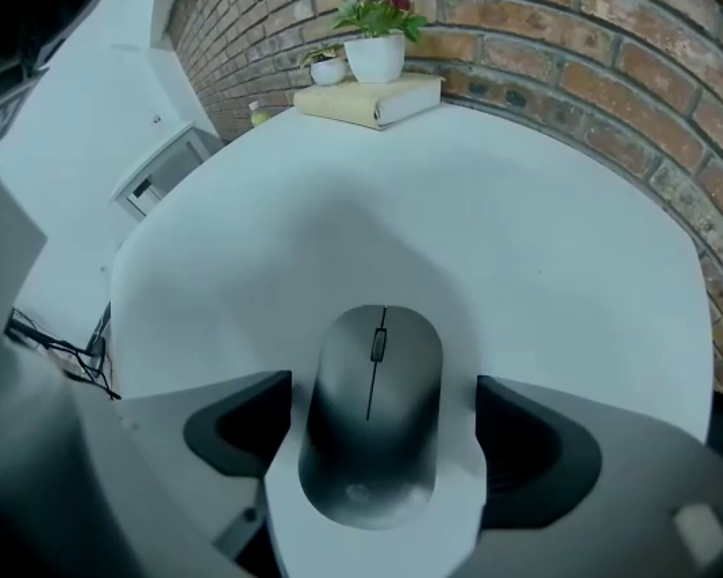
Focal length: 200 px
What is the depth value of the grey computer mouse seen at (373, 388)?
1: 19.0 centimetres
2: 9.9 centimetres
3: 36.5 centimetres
2

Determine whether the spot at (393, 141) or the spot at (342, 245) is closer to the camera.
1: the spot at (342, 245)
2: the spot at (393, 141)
1

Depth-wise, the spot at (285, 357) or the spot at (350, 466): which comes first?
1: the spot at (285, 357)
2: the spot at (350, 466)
2

